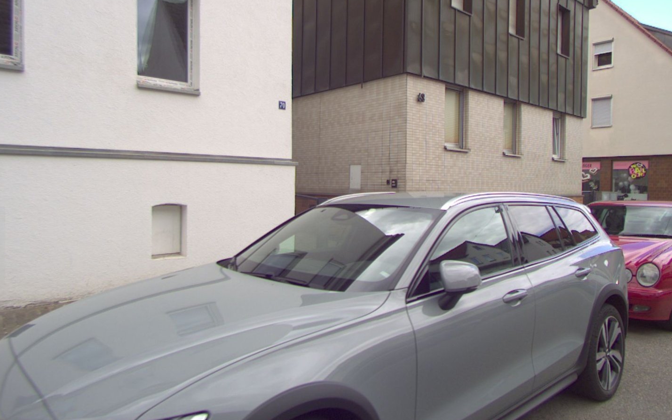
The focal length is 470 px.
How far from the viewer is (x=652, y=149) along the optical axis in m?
22.6

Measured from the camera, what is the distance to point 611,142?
24.0 metres

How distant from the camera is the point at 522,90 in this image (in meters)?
11.4

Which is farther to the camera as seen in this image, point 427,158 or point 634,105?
point 634,105

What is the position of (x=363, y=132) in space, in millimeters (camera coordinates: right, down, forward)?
(580, -1542, 9651)

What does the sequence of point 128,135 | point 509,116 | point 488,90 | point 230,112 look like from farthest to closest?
1. point 509,116
2. point 488,90
3. point 230,112
4. point 128,135

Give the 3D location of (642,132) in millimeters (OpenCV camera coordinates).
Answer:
(14990, -3652, 22917)

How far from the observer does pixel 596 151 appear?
24.5 metres

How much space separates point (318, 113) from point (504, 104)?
4411 mm

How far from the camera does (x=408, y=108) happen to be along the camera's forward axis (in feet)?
28.9

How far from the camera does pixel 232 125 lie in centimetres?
645

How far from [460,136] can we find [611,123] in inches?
709

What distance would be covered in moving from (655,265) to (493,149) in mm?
5904

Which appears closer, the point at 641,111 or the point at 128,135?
the point at 128,135

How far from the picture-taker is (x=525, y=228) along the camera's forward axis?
2987mm

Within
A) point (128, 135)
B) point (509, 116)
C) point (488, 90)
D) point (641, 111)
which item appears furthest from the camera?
point (641, 111)

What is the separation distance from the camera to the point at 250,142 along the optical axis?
21.7 feet

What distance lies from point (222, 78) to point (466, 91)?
5.89 meters

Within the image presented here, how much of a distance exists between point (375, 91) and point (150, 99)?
16.1 ft

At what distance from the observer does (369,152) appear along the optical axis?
31.3 feet

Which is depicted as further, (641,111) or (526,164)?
(641,111)

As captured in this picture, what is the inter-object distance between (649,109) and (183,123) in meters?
24.2

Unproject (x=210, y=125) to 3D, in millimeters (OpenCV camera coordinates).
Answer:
(-1689, -1095, 6240)
